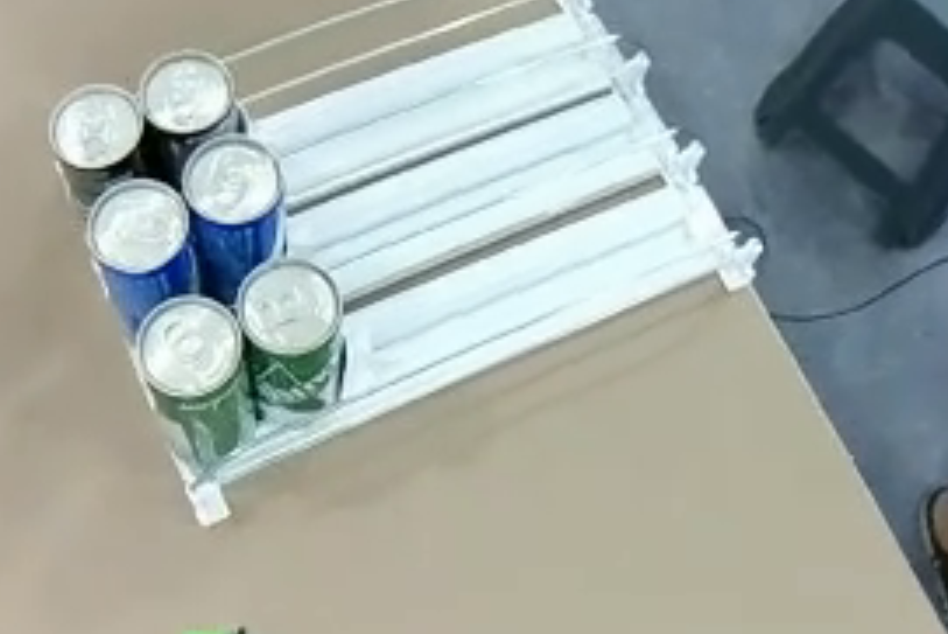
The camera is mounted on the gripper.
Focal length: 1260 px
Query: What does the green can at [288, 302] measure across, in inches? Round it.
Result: Somewhere near 2 in.
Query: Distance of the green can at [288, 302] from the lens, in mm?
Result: 609 mm or so.
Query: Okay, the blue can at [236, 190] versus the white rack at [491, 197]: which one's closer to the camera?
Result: the blue can
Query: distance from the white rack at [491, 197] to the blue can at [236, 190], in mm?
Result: Somewhere around 214 mm.
